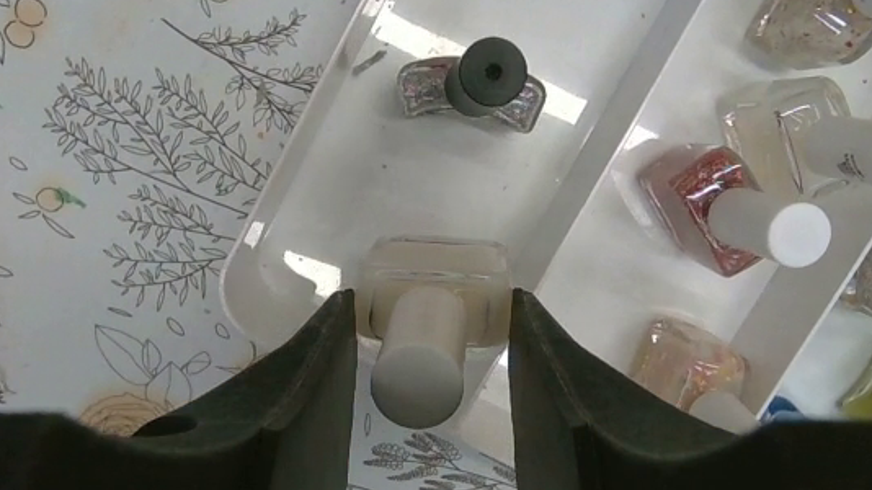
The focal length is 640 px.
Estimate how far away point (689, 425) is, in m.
0.073
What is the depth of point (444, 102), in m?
0.172
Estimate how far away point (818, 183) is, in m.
0.178
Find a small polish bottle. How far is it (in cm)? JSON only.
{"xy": [485, 82], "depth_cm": 13.4}
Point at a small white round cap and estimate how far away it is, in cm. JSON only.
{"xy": [719, 409], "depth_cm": 17.2}
